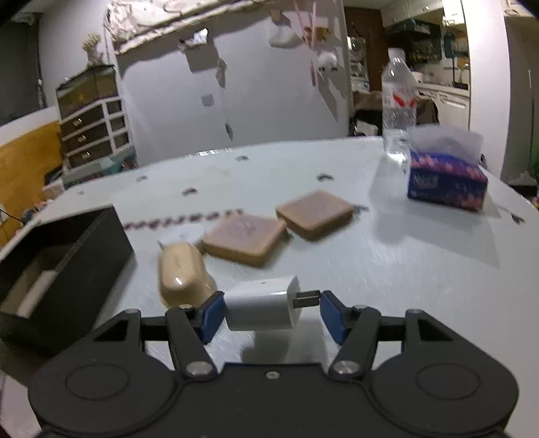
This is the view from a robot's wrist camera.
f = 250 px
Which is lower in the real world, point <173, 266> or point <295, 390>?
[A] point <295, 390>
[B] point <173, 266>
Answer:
[B]
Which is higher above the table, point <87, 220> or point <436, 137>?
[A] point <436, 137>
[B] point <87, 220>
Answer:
[A]
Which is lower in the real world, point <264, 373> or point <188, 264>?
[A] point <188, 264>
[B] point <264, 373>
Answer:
[A]
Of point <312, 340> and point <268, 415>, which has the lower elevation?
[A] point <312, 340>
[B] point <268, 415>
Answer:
[A]
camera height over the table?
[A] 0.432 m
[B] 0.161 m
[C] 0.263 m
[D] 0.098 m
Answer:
[B]
